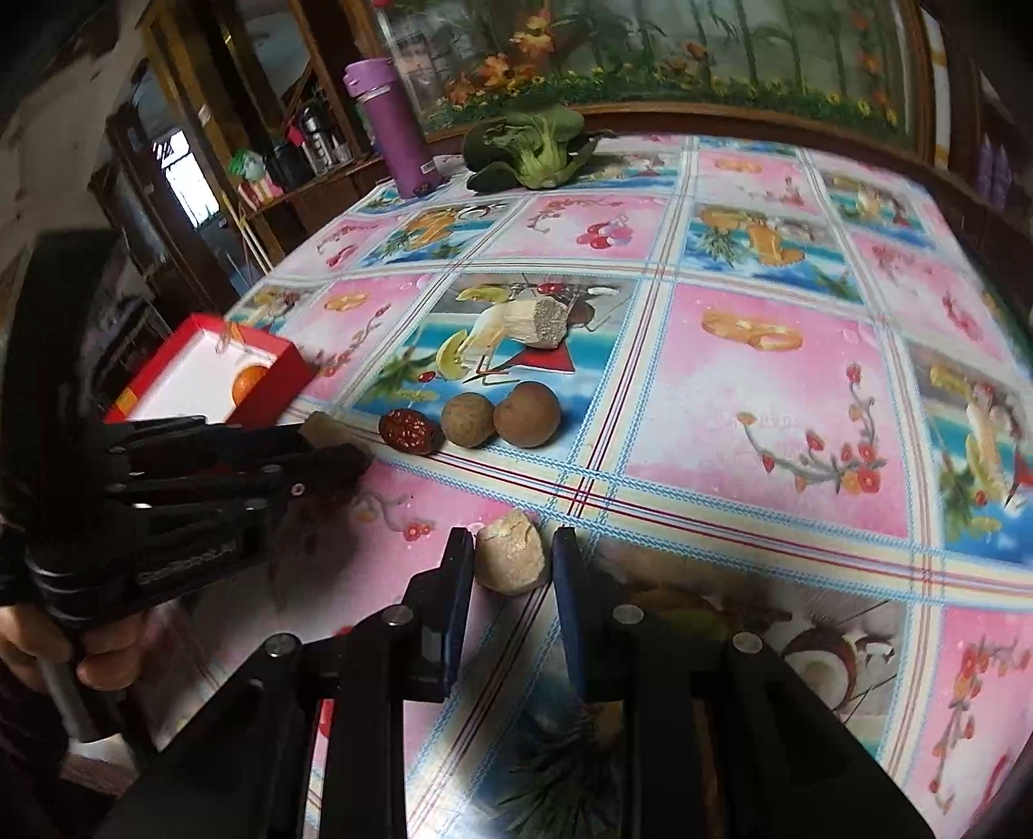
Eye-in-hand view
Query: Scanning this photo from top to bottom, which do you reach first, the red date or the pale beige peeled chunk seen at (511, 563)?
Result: The red date.
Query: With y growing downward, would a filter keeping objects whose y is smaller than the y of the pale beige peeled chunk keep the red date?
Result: Yes.
